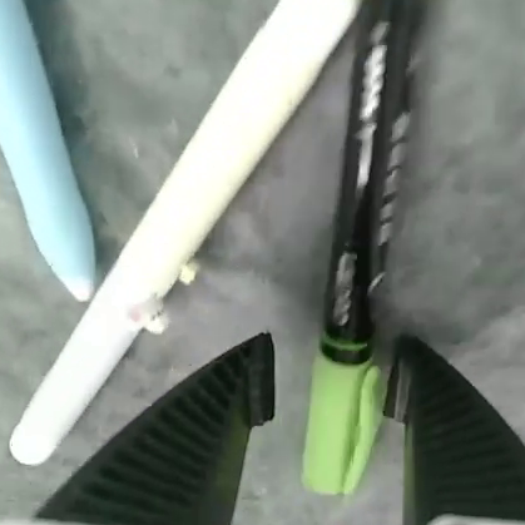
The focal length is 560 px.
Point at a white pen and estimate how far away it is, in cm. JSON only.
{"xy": [282, 62], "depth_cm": 9.8}
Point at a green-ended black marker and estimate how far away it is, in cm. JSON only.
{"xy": [346, 397], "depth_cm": 12.8}
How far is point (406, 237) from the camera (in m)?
0.12
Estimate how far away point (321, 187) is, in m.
0.11
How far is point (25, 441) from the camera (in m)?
0.15
